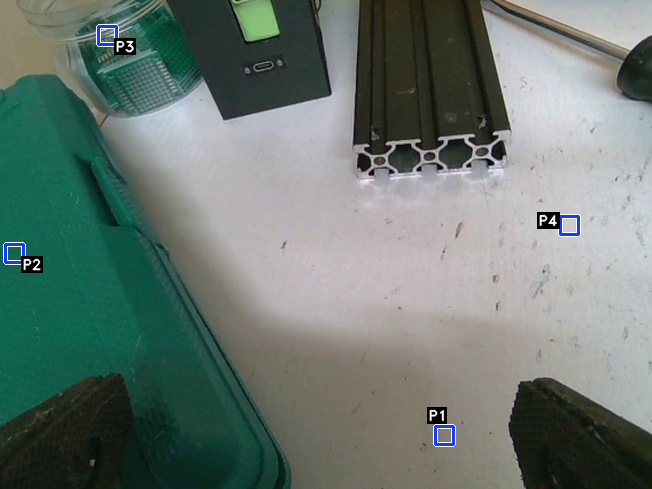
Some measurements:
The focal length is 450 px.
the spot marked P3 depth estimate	0.22 m
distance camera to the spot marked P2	0.15 m
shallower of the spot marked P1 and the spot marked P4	the spot marked P1
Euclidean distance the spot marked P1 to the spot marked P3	0.23 m
